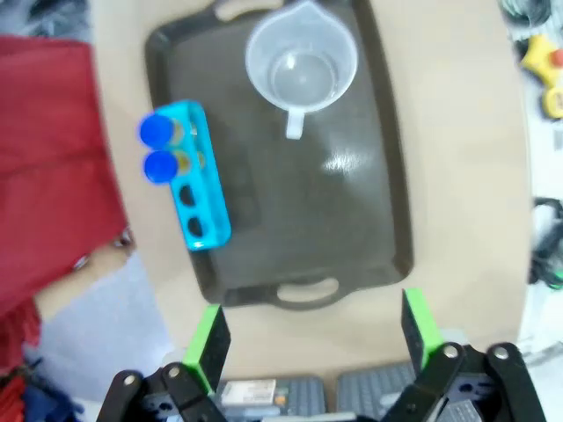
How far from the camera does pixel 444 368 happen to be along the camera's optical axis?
82mm

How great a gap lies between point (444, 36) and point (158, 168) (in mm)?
383

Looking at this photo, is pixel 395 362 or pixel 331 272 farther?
pixel 395 362

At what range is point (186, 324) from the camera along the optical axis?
0.471 m

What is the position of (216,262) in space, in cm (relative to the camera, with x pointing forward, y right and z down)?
(43.4, -9.4, 6.5)

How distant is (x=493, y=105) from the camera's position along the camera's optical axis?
1.155 ft

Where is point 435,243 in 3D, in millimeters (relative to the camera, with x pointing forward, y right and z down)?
(408, 209, 39)

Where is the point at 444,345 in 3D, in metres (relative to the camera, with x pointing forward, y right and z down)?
(0.093, 0.055, 0.044)

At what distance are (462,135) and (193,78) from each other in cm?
35.6

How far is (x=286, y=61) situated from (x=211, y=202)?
192 mm

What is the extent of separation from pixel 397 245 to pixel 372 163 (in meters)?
0.114

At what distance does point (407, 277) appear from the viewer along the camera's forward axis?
423 millimetres

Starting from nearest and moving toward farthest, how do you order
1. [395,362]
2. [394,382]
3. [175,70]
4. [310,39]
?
[310,39], [175,70], [394,382], [395,362]

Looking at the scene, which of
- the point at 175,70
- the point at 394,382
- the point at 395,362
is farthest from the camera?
the point at 395,362

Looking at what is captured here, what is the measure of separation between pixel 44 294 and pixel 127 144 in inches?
10.77

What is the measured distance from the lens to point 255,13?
34.3 centimetres

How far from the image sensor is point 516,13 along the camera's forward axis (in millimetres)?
398

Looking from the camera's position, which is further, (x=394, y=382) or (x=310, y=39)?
(x=394, y=382)

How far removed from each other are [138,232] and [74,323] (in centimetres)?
176.3

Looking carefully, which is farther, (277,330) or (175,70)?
(277,330)

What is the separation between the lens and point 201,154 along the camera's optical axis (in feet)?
1.152

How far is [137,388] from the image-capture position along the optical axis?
88 millimetres

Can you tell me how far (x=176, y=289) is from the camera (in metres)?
0.455
